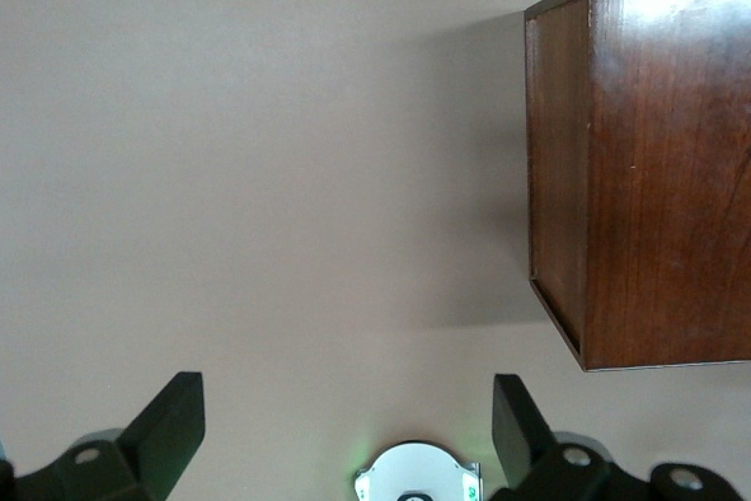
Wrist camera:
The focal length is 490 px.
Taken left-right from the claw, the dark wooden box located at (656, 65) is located 232 mm to the right.
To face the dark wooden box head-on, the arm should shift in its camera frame up.
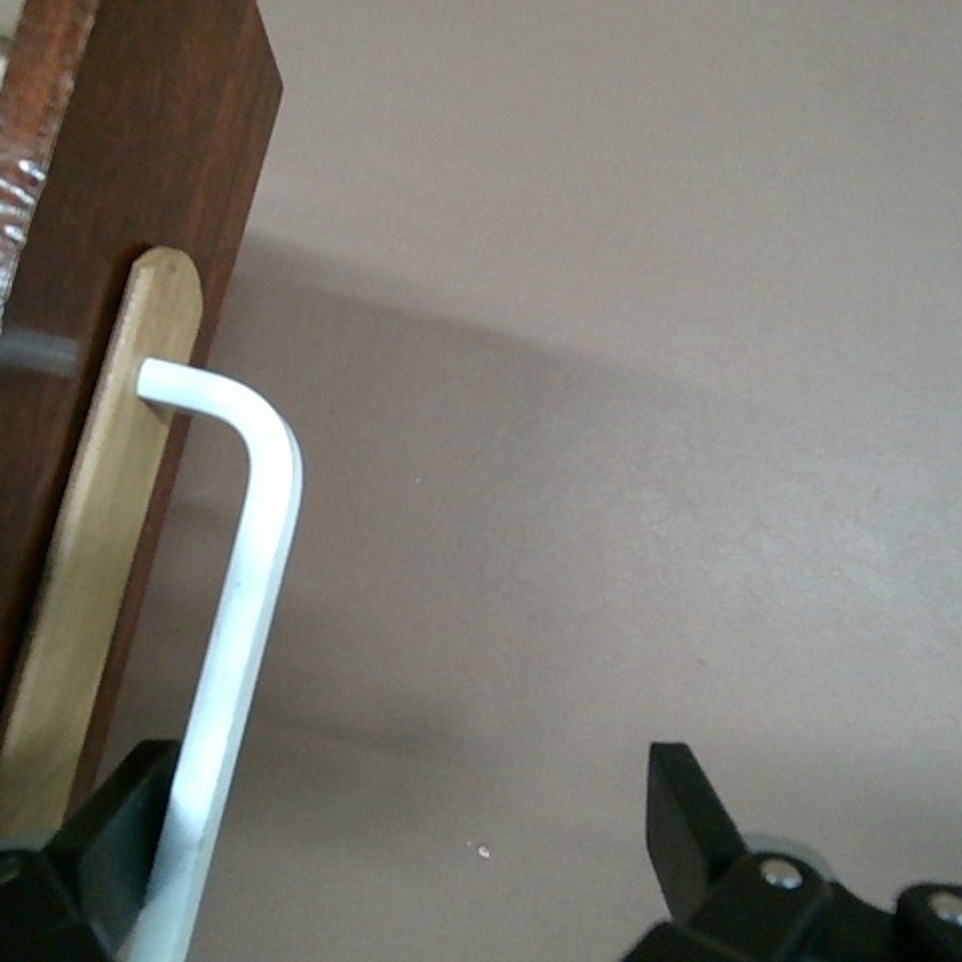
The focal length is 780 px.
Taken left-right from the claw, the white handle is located 22 mm to the left.
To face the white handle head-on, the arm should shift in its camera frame up.
